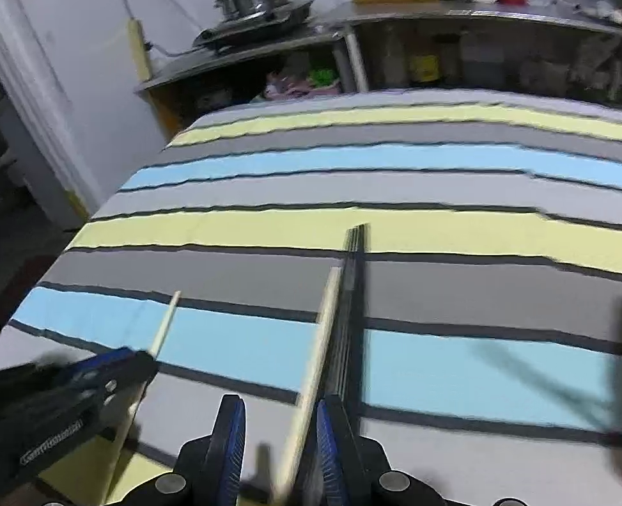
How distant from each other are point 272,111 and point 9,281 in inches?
80.33

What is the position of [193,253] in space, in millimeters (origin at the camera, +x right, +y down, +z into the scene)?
(-80, -1, 262)

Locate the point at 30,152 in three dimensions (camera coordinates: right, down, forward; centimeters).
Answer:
(-113.5, -46.5, 129.9)

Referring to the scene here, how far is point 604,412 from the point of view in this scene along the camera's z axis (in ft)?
0.388

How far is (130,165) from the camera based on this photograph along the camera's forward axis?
1.122 metres

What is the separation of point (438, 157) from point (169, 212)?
21.8 cm

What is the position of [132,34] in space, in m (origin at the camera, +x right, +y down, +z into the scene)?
(-0.521, -0.698, 0.997)

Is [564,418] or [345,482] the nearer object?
[345,482]

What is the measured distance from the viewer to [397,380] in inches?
6.21

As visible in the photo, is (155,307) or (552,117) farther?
(552,117)

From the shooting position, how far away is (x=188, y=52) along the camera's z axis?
116.9 cm

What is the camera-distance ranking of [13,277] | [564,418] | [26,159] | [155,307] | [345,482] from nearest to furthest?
1. [345,482]
2. [564,418]
3. [155,307]
4. [26,159]
5. [13,277]

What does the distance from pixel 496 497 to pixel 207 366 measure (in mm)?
146

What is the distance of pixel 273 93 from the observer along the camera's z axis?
3.370 ft

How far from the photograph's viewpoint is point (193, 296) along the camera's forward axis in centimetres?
23.0

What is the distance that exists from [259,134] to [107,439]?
321 mm

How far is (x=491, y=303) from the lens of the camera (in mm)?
174

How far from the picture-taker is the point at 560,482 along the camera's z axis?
0.345 ft

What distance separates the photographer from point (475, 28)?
0.996 metres

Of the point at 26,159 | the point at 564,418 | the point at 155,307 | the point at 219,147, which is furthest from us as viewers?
the point at 26,159

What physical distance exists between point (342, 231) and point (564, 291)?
13.3 cm

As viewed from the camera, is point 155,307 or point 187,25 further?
point 187,25

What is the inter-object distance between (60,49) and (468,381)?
3.872ft
